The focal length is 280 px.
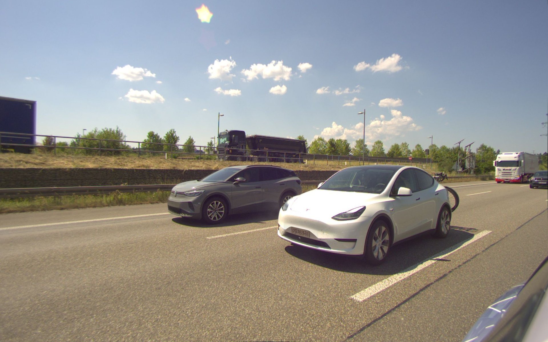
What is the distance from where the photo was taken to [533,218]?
8849mm

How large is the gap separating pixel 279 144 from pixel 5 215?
25649 millimetres

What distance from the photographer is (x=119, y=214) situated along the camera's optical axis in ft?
29.8

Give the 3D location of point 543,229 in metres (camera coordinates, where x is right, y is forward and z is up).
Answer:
(6.90, 7.16, -1.51)

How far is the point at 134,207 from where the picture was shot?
1085 cm

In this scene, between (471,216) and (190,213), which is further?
(471,216)

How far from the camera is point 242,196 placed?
8233 mm

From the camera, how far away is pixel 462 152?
4601 centimetres

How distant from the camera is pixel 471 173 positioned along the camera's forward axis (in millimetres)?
47825

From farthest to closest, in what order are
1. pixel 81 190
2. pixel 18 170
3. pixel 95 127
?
1. pixel 95 127
2. pixel 18 170
3. pixel 81 190

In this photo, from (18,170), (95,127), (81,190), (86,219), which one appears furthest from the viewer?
(95,127)

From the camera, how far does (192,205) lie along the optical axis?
7867 mm

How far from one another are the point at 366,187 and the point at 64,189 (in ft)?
35.1

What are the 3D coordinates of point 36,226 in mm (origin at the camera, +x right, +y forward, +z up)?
(-5998, 7270, -1448)

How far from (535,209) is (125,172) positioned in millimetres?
18072

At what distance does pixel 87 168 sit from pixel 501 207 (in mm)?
18108

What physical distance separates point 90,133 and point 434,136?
59.4m

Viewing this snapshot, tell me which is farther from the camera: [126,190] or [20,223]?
[126,190]

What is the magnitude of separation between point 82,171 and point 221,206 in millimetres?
9260

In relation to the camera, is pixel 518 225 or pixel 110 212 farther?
pixel 110 212

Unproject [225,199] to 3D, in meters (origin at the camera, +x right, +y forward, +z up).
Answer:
(-1.24, 7.91, -0.85)

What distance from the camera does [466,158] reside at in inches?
1911

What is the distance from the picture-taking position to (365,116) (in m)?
32.6
